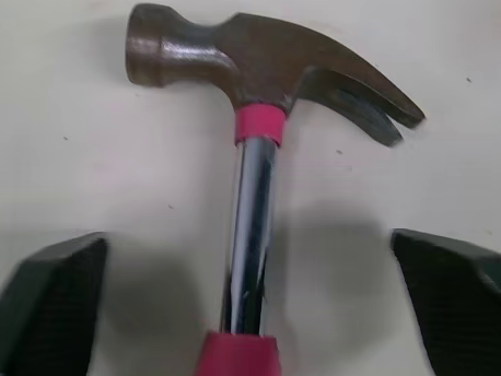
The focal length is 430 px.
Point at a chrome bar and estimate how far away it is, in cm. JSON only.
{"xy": [252, 216], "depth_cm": 9.5}
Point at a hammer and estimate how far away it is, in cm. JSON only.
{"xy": [267, 62], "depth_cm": 10.1}
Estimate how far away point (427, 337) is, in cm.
8.5
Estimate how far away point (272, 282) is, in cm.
10.2
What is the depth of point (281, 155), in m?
0.11
